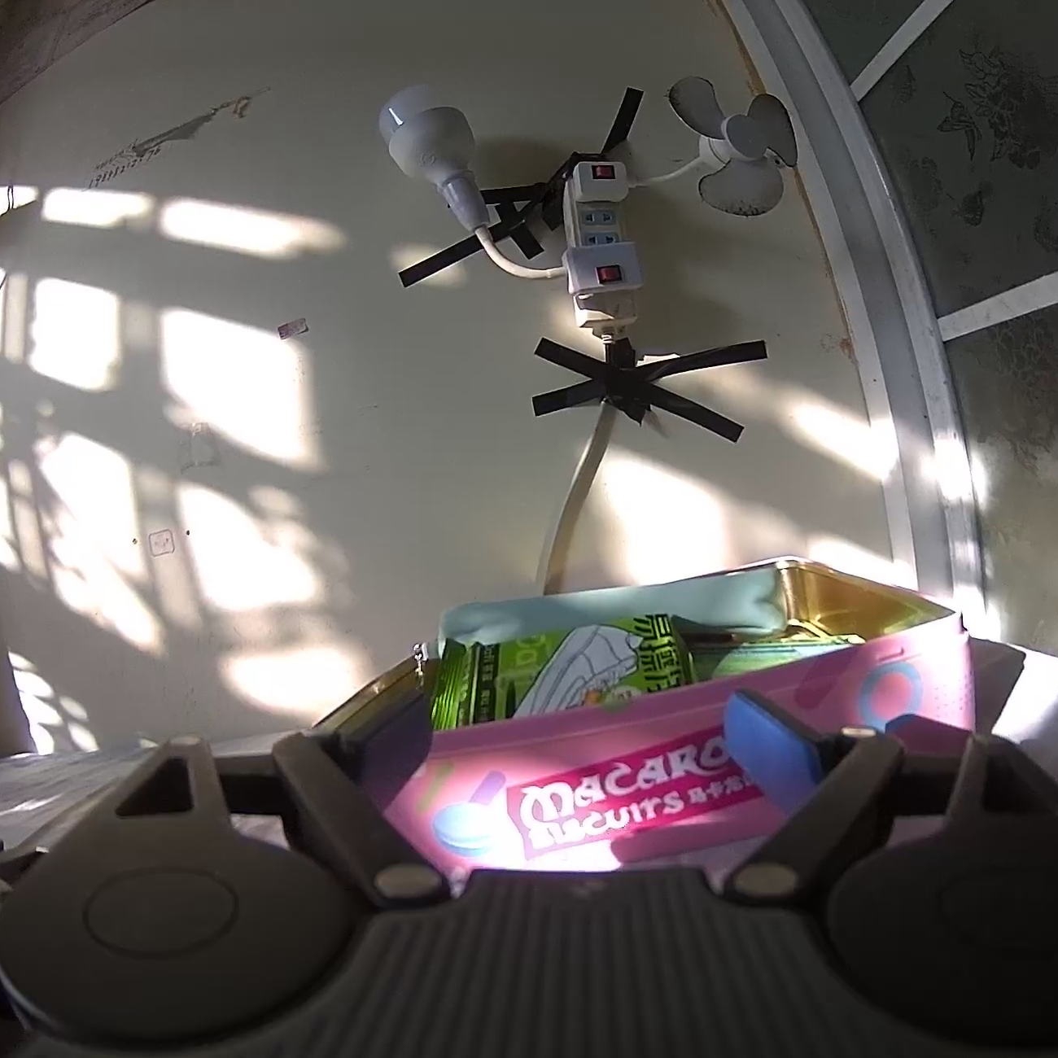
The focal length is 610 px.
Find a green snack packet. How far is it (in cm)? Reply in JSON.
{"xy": [605, 662], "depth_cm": 29.6}
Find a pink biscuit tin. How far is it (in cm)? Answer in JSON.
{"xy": [588, 788], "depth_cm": 22.2}
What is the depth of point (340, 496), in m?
0.539
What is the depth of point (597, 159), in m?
0.478
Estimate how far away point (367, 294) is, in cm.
52.3
